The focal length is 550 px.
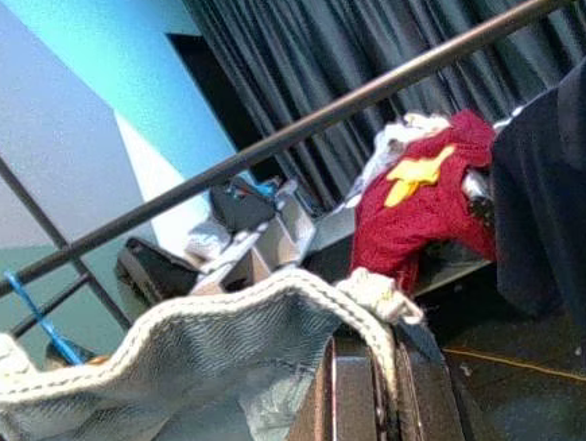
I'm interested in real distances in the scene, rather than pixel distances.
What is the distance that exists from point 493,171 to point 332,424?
1.783 feet

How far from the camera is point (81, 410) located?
0.11m

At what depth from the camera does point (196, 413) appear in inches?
4.93

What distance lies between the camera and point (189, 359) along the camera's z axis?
10.9 cm

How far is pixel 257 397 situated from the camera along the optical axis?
0.404 ft

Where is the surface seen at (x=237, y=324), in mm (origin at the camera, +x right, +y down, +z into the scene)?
(-10, 19, 102)

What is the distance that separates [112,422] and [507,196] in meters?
0.53

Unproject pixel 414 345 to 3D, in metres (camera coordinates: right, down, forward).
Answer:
(0.020, 0.021, 0.089)

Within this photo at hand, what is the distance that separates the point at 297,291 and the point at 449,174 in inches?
59.26

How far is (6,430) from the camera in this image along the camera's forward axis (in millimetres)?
110

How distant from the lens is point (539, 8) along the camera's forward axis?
16.81 inches

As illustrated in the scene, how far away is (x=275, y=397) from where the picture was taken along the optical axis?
122 millimetres

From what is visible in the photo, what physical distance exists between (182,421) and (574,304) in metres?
0.54

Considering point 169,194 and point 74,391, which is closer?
point 74,391

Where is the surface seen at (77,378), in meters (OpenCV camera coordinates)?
(-0.041, 0.030, 0.105)

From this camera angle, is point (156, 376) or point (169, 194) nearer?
point (156, 376)

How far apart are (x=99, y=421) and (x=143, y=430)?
1.2 centimetres

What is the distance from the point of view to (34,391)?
105mm

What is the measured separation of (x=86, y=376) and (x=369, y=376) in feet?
0.19

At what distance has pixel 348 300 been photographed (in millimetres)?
96

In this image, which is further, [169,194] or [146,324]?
[169,194]
